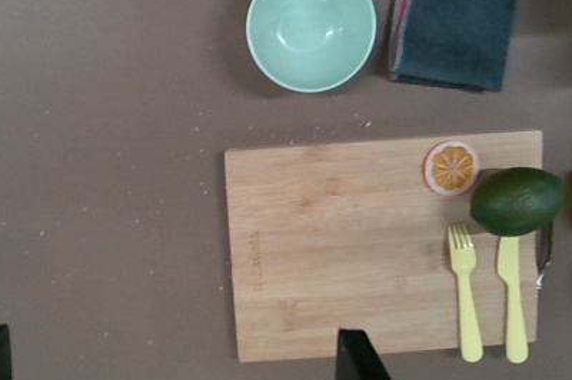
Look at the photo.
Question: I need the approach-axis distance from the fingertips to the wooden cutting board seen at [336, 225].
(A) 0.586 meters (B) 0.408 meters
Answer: (B) 0.408 meters

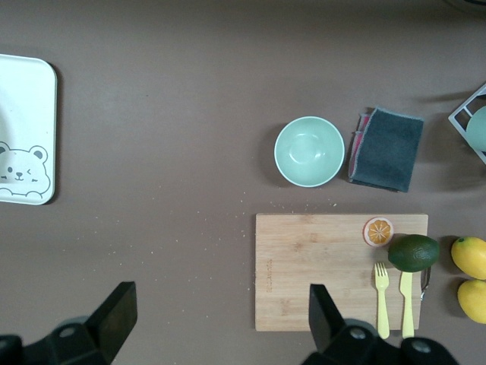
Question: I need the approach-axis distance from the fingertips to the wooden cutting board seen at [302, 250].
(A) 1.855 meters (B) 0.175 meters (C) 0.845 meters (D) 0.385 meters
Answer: (D) 0.385 meters

